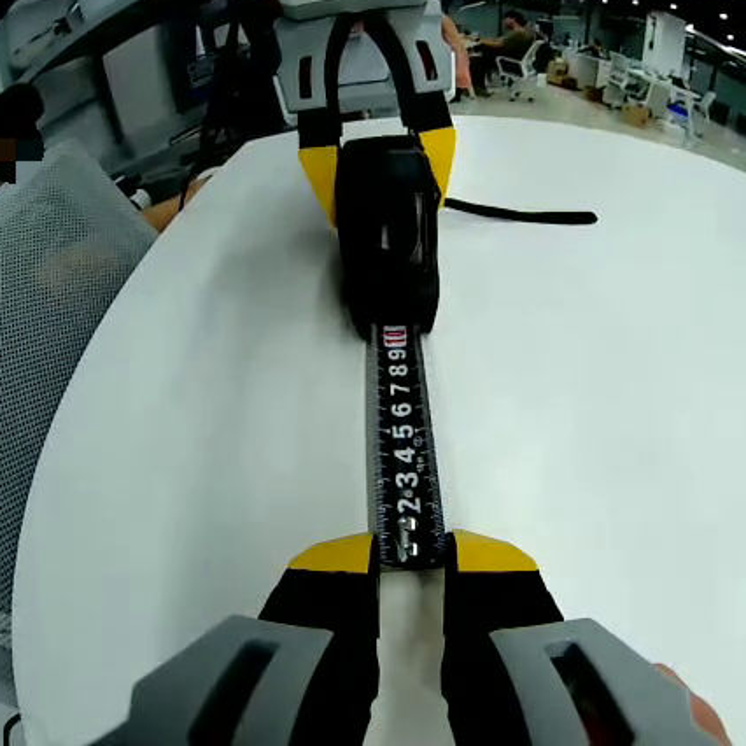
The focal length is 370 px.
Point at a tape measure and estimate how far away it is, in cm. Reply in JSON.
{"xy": [400, 426], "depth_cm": 14.3}
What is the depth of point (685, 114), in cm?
288.0
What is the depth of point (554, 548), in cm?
12.4
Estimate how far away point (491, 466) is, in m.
0.148
